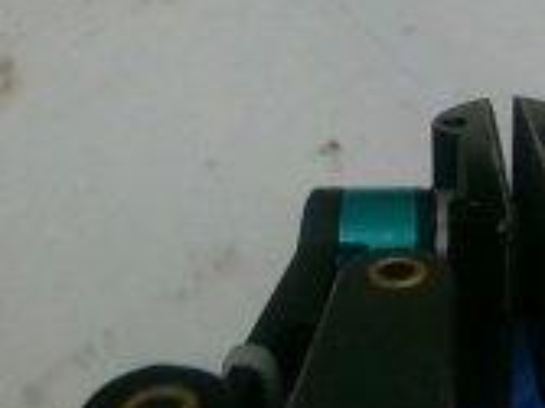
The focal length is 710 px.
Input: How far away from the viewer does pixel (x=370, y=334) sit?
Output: 6.4 centimeters
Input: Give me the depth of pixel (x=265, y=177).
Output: 24.9 centimeters
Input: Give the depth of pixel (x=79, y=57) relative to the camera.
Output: 31.3 centimeters
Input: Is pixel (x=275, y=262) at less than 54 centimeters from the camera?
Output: yes
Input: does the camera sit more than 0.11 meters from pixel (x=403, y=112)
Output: yes
